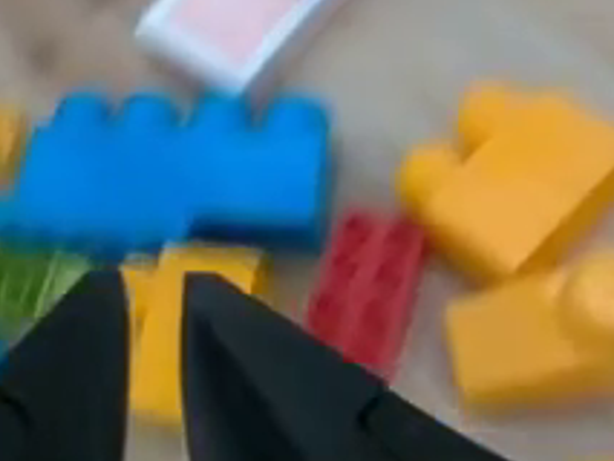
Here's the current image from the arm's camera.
The distance from the camera to the point at (546, 1) comes out to 16 in.
In this image, the depth of the point at (134, 226) is roughly 15 in.
The estimated depth of the point at (162, 456) from the camera is 14 in.
Measured in 3D, the distance from the point at (162, 456) to the point at (134, 226) is 4 in.
The range from the camera to the point at (252, 171) is 15 in.
The image puts the point at (194, 36) at a depth of 16 in.
